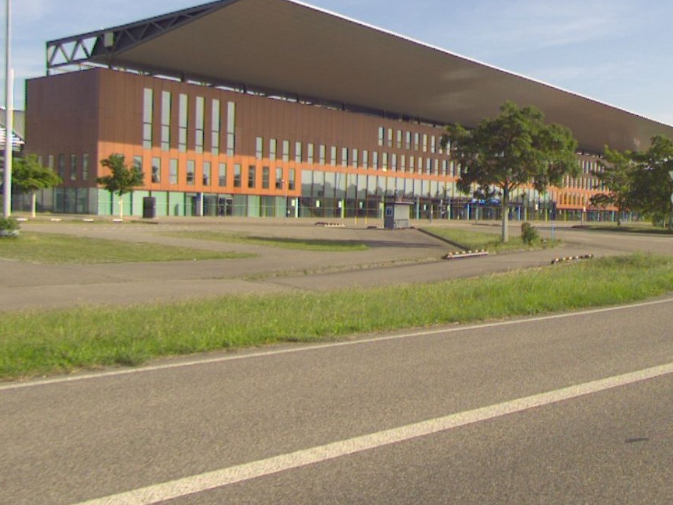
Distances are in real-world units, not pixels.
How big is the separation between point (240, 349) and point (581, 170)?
41598 millimetres

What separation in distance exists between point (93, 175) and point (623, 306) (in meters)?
71.6

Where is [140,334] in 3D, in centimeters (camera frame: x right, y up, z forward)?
(-247, -100, 1007)

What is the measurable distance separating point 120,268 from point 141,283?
5.03 m

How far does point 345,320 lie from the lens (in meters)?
11.7

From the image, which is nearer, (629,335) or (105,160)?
(629,335)

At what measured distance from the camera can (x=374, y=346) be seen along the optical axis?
9601mm

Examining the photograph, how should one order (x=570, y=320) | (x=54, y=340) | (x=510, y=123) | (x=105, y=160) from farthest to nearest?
(x=105, y=160), (x=510, y=123), (x=570, y=320), (x=54, y=340)

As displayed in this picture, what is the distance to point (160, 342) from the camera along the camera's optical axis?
31.6 ft

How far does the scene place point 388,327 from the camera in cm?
1122

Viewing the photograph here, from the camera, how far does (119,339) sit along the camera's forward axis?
9.60 meters

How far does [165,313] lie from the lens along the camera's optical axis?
1268 cm

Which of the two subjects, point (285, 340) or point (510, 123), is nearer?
point (285, 340)

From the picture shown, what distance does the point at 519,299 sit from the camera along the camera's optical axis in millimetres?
13614

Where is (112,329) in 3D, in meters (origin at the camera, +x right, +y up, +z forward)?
(-2.89, -0.95, 10.32)

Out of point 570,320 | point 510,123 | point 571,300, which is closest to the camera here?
point 570,320

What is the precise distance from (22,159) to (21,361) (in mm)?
71455

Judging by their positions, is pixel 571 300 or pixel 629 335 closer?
pixel 629 335

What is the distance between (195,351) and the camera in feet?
30.4

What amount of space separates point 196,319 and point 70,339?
221 centimetres

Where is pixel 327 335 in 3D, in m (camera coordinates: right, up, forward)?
(-0.10, -1.07, 10.46)

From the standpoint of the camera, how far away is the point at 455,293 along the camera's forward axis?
15424 millimetres

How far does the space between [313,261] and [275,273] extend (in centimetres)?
660
